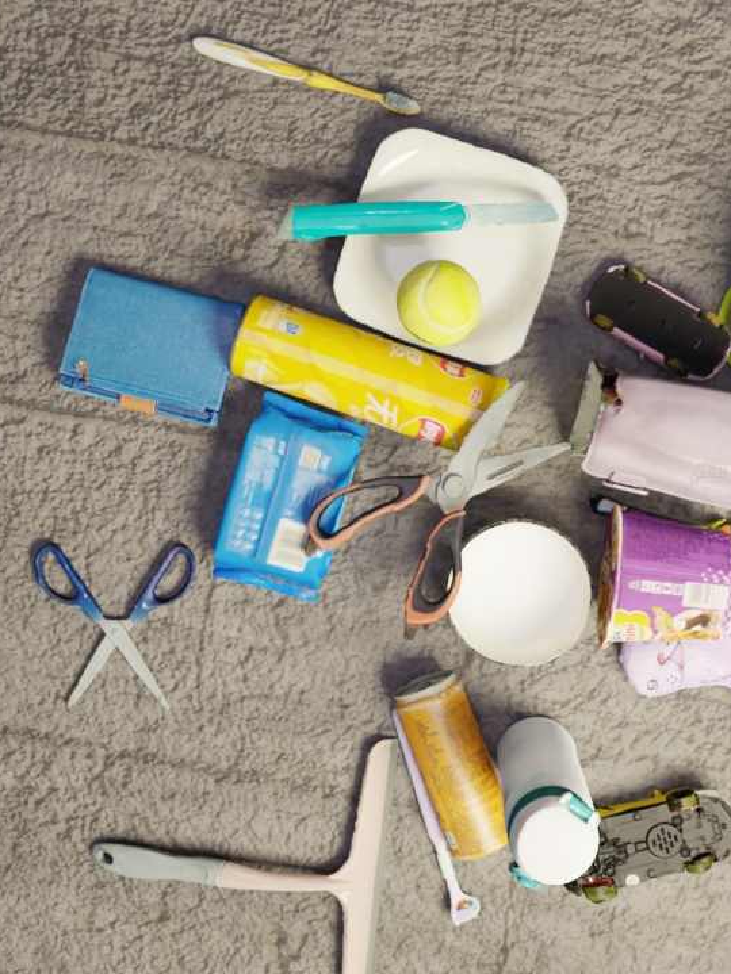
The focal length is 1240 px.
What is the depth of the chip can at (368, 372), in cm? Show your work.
Edges: (237, 330), (481, 414)
Real size across the view ≈ 20.5 cm
Size in pixels = sqrt((481 - 237)^2 + (414 - 330)^2) = 258 px
Depth = focal length * real size / size in pixels = 1240 * 20.5 / 258 = 98.5 cm
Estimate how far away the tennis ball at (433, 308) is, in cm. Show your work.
Edges: (439, 259), (439, 347)
Real size across the view ≈ 6.7 cm
Size in pixels = 347 - 259 = 88 px
Depth = focal length * real size / size in pixels = 1240 * 6.7 / 88 = 94.4 cm
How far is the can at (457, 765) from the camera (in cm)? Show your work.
Edges: (417, 678), (486, 856)
Real size across the view ≈ 15.5 cm
Size in pixels = sqrt((486 - 417)^2 + (856 - 678)^2) = 191 px
Depth = focal length * real size / size in pixels = 1240 * 15.5 / 191 = 100.6 cm
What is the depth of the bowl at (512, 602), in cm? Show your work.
Edges: (517, 519), (517, 666)
Real size across the view ≈ 11.8 cm
Size in pixels = 666 - 519 = 147 px
Depth = focal length * real size / size in pixels = 1240 * 11.8 / 147 = 99.5 cm
